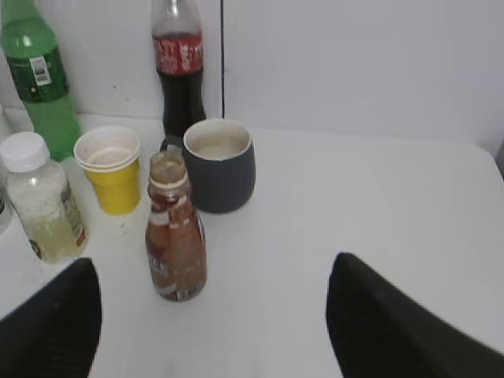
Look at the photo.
real length of the cup at pixel (107, 151), in cm?
10.0 cm

What's the minimum gripper opening that fits around the cup at pixel (107, 151), in cm?
5.8 cm

How far away from the viewer does the cup at pixel (107, 151) sit, in cm?
51.8 cm

What's the z-distance of the bottle at pixel (28, 42) from the camera, in cm?
48.1 cm

